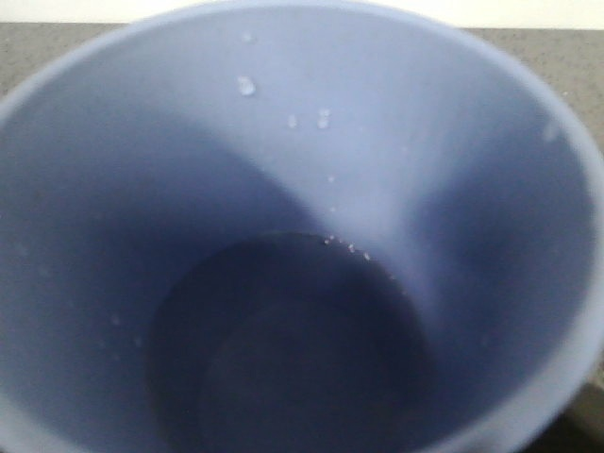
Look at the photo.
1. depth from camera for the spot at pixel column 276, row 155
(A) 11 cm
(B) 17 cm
(A) 11 cm
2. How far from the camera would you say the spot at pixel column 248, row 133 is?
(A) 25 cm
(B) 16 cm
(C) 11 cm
(C) 11 cm
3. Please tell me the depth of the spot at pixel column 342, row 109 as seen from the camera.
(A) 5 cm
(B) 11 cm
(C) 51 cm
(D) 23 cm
(B) 11 cm
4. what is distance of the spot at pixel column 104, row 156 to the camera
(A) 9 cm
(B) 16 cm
(A) 9 cm
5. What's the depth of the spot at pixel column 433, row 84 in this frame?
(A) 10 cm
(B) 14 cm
(A) 10 cm
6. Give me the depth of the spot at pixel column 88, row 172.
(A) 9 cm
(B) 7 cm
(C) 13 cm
(A) 9 cm
